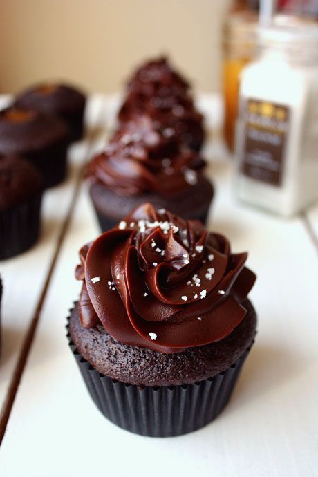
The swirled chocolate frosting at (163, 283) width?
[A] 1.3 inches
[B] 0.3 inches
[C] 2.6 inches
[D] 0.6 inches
C
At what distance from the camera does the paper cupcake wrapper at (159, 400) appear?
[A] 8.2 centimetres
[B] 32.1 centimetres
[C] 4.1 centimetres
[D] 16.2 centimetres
B
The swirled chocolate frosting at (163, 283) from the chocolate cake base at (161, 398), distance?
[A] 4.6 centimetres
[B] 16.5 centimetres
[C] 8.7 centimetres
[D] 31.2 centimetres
A
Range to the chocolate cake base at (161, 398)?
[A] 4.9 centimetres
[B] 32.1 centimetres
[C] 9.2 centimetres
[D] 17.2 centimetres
B
